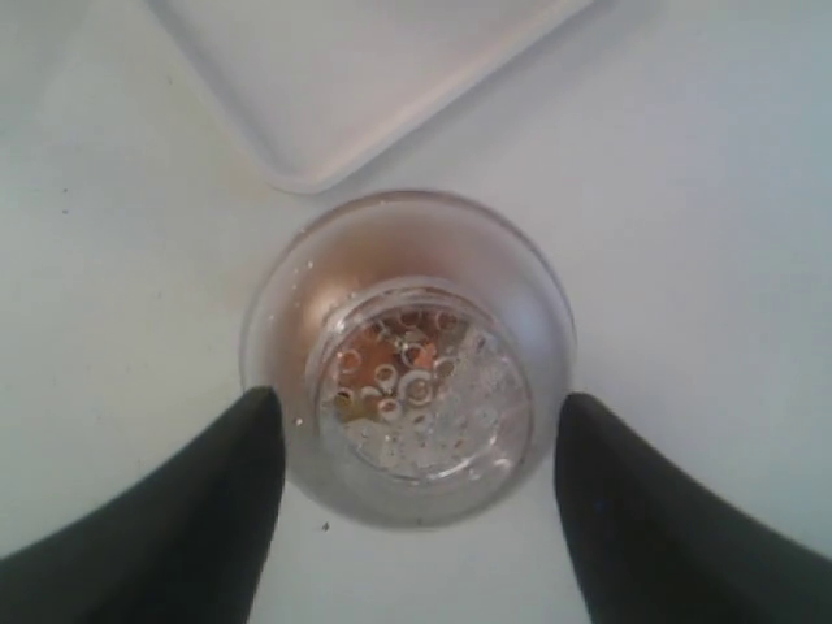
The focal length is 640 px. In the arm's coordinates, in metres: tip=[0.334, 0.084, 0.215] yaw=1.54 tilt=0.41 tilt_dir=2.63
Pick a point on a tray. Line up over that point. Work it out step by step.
Tray: pixel (352, 78)
Spot straight below the gripper: (329, 351)
Offset right in the picture ≈ 0.009 m
Offset up in the picture ≈ 0.138 m
Picture right, in the arm's axes = (cos(yaw), sin(yaw)) = (cos(1.54), sin(1.54)) = (0.031, 1.000)
Picture up, in the arm's axes = (-sin(yaw), cos(yaw)) = (-1.000, 0.031)
Move = offset right × picture right + offset up × picture up = 0.009 × (0.031, 1.000) + 0.138 × (-1.000, 0.031) = (-0.138, 0.013) m
New position = tip + move = (0.334, 0.084) + (-0.138, 0.013) = (0.196, 0.097) m
Distance to move = √((-0.138)² + 0.013²) = 0.139 m
Lined up before moving (within 0.02 m)? 0.139 ≥ 0.02, so no
